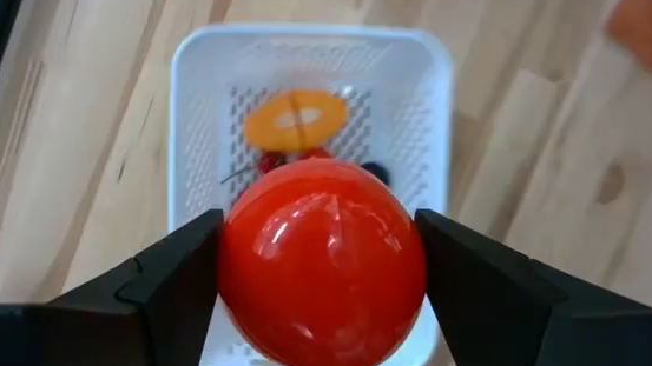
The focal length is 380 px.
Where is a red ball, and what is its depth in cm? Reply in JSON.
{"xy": [321, 255], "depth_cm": 8.5}
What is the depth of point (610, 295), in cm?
6.2
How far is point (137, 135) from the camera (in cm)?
28.2
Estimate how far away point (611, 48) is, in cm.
29.2
